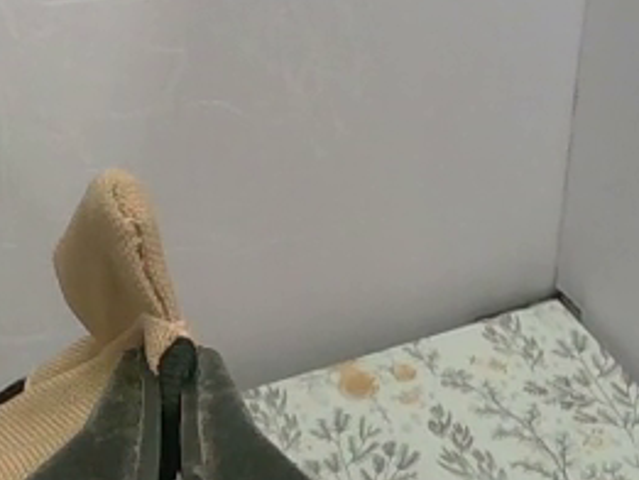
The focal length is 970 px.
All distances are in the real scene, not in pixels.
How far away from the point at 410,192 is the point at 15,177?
29.2 cm

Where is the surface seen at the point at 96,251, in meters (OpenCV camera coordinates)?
(-0.032, 0.002, 0.137)

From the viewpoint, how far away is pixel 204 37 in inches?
23.90

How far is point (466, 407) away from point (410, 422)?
0.044 metres

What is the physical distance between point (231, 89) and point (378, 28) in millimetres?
106

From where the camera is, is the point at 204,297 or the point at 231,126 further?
the point at 204,297

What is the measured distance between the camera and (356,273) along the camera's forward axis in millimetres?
759

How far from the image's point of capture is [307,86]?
2.148 ft

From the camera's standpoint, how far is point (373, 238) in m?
0.747

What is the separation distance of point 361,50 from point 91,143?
190 mm

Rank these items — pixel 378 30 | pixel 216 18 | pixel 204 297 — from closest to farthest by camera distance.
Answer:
1. pixel 216 18
2. pixel 378 30
3. pixel 204 297

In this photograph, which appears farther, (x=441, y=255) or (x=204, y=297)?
(x=441, y=255)

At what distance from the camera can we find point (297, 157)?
68.3 cm

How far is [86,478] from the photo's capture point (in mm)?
90

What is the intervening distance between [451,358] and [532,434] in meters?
0.093

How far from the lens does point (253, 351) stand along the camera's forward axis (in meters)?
0.765

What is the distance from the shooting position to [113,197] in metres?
0.131

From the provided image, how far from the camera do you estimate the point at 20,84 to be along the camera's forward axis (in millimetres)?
580

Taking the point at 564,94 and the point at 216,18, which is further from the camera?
the point at 564,94

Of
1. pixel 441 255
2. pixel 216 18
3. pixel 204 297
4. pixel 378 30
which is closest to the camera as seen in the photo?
pixel 216 18

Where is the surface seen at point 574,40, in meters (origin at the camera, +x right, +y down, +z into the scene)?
(0.179, -0.142, 0.715)

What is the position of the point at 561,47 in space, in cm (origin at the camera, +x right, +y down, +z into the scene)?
(17.0, -13.6, 71.3)

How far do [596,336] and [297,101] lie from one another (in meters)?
0.329
